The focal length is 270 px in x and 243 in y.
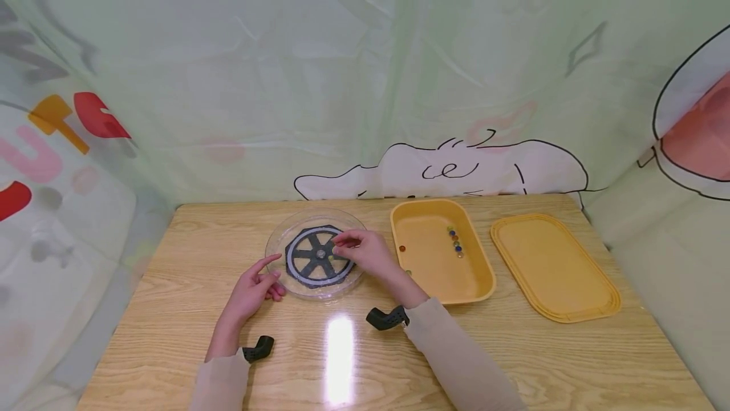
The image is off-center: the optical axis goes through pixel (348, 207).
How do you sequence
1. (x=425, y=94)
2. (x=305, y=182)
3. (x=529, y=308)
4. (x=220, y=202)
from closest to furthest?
1. (x=425, y=94)
2. (x=529, y=308)
3. (x=305, y=182)
4. (x=220, y=202)

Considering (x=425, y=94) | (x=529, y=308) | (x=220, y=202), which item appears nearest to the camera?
(x=425, y=94)

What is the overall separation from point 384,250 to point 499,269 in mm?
278

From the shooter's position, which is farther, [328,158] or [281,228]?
[281,228]

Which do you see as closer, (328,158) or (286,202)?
(328,158)

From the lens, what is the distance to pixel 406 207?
0.635m

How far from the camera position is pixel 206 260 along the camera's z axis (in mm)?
621

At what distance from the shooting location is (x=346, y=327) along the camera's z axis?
510 mm

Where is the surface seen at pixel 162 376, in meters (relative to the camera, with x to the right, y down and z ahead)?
(-0.326, 0.330, 0.478)

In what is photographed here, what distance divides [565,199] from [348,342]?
2.095ft

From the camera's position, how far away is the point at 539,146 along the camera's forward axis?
1.820 feet

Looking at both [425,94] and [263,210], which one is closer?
[425,94]

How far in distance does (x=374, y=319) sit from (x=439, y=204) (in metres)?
0.320

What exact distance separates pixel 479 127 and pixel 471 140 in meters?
0.034

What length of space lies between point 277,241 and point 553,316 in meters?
0.567

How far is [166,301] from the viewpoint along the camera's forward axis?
0.564 metres

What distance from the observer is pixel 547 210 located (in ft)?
2.154

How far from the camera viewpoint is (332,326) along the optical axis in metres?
0.513

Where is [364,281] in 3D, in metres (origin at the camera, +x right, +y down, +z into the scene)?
(0.033, 0.171, 0.562)

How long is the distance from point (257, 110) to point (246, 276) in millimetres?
336

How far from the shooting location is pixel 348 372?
464 millimetres

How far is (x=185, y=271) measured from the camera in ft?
1.981

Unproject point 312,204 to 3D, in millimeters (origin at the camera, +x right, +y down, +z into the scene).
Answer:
(-90, -5, 700)
